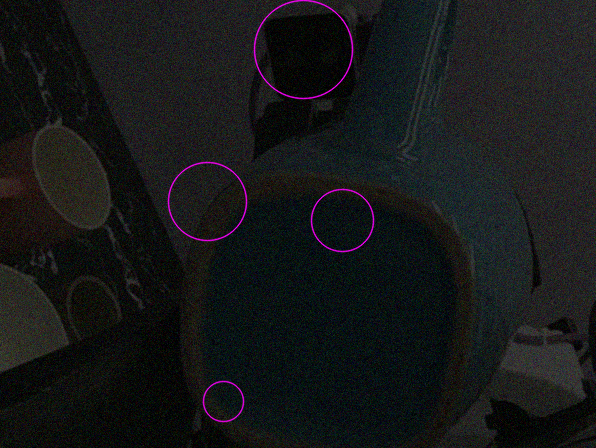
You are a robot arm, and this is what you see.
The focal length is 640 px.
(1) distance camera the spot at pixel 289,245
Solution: About 10.6 cm from the camera.
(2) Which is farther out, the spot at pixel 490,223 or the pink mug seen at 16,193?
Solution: That would be the pink mug seen at 16,193.
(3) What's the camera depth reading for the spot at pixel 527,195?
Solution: It's about 73.5 cm away.
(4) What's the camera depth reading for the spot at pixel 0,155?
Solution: Roughly 48.8 cm from the viewpoint.
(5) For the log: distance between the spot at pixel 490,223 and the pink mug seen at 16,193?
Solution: Roughly 42.1 cm in a straight line.
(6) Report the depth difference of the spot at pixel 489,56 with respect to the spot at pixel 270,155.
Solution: By about 59.3 cm.
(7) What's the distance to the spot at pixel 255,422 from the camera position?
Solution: Its depth is about 11.2 cm.
